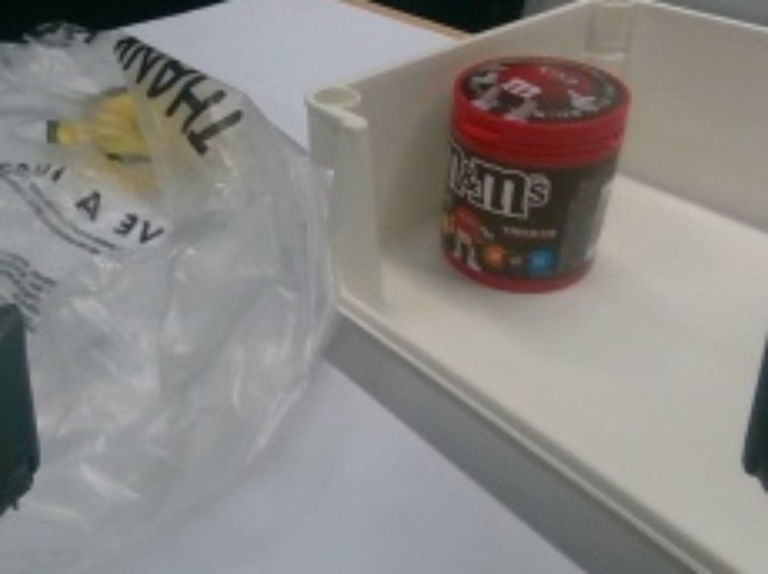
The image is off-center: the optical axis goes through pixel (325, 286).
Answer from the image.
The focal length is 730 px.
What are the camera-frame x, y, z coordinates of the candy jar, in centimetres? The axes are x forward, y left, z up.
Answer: (25.5, -7.1, 4.1)
